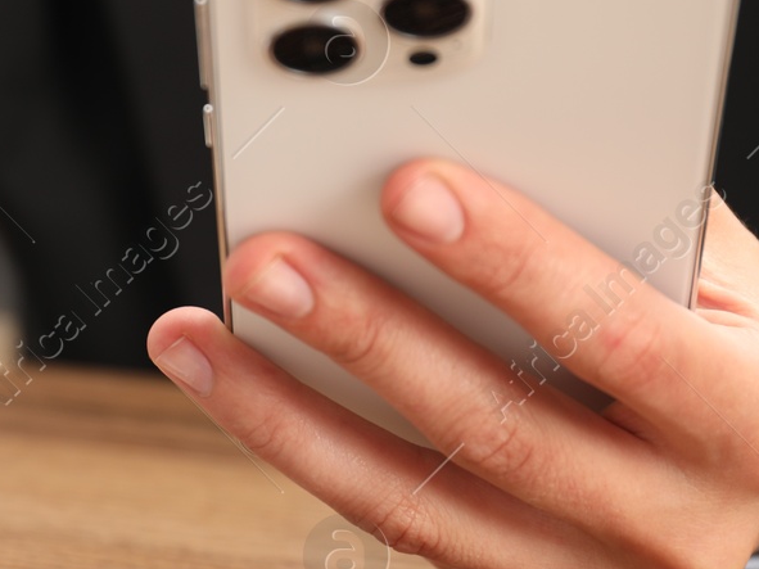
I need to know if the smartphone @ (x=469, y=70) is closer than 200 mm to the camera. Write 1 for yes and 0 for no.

0

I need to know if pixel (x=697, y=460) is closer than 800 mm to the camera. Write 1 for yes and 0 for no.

1

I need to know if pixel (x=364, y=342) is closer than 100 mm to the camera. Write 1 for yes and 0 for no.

0

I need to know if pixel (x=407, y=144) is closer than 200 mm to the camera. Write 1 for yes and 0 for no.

0

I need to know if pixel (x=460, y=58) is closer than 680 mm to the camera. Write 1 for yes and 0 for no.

1

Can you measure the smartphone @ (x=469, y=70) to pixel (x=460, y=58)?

Somewhere around 0.1 in.

